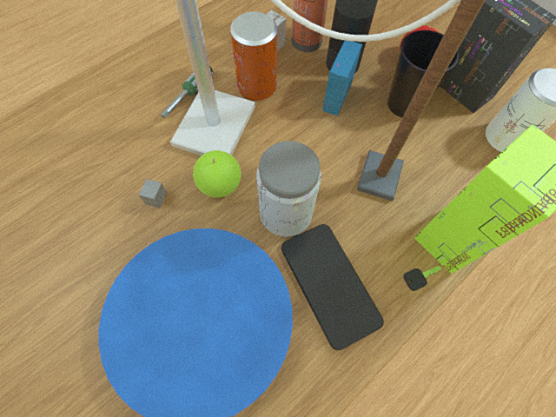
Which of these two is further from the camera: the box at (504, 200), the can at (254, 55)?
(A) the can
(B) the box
(A)
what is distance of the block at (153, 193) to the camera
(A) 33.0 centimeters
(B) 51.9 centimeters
(B)
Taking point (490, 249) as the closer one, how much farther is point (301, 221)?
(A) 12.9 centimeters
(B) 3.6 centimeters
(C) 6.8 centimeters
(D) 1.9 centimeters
(C)
